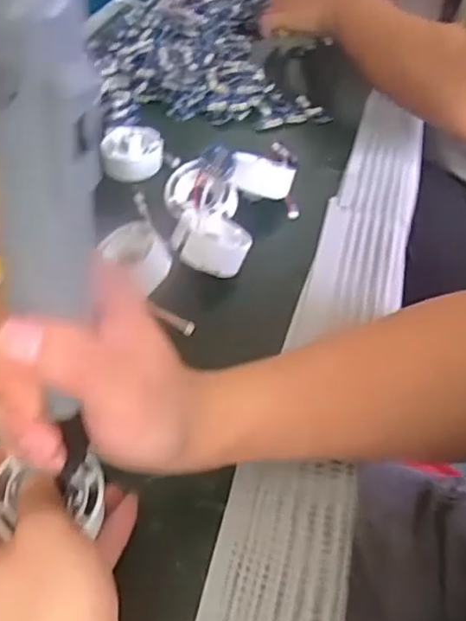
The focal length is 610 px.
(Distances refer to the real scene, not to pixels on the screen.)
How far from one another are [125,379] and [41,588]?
0.076 m

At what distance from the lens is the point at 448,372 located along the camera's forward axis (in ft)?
1.050

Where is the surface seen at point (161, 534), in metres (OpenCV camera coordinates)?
(-0.040, 0.108, 0.331)

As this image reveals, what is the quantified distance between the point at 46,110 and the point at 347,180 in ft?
1.359

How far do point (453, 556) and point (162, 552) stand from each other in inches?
9.69

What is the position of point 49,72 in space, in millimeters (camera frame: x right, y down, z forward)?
(-52, -67, 158)

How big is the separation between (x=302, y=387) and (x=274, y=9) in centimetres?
55.5

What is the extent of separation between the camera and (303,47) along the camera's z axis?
75.5 cm

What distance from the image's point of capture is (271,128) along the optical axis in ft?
2.021

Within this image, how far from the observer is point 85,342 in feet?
0.720

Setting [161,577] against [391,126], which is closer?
[161,577]

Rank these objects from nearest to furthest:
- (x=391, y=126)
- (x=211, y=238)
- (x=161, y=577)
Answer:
(x=161, y=577)
(x=211, y=238)
(x=391, y=126)

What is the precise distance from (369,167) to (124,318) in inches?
14.93

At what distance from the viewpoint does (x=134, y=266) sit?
42.2 cm

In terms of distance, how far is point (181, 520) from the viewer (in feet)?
1.102

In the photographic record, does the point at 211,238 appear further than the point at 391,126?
No

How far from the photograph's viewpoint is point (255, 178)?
0.495m

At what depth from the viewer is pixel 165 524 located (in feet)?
1.095

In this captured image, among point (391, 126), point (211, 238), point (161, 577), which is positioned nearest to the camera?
point (161, 577)

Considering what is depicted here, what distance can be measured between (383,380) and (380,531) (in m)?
0.231

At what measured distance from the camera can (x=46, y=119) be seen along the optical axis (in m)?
0.167

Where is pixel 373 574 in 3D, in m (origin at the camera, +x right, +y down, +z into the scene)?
(0.094, 0.181, 0.502)
